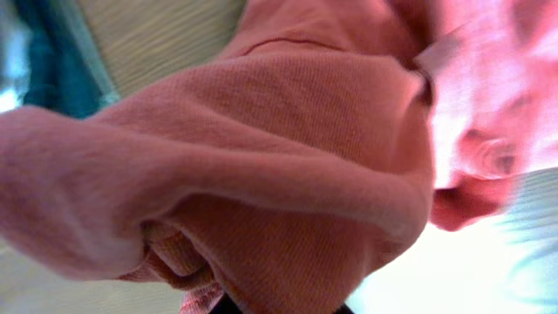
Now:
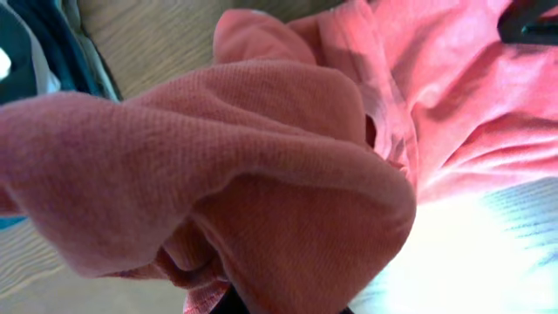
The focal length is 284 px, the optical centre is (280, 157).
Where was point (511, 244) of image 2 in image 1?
[514, 234]
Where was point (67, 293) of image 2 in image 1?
[41, 268]
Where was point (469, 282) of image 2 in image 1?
[467, 269]
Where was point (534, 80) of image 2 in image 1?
out of view
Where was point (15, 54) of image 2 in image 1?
out of view
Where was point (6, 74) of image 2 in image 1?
out of view
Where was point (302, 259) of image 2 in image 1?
moved
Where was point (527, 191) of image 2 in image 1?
[540, 181]
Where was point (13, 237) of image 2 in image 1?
out of view
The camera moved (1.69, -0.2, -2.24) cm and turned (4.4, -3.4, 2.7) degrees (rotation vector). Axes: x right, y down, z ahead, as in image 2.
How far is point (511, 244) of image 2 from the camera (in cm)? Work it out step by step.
Same point in image 1: (514, 234)
Lens distortion: small
Without the rotation = (514, 234) rotated by (-4.4, 3.4, -2.7) degrees = (554, 250)
Disparity in x = 554 − 511 = 43 px
Pixels from centre = 554 − 280 = 274 px
Depth = (focal length × move right − pixels from centre × move ahead) ÷ disparity = (284 × 1.69 − 274 × (-2.24)) ÷ 43 = (479.96 − (-613.76)) ÷ 43 = 1093.72 ÷ 43 = 25.4 cm
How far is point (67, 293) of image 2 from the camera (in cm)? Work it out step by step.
Same point in image 1: (41, 268)
Lens distortion: small
Without the rotation = (41, 268) rotated by (-4.4, 3.4, -2.7) degrees = (67, 299)
Disparity in y = 299 − 293 = 6 px, too small to triangulate
Depth ≈ 43.4 cm
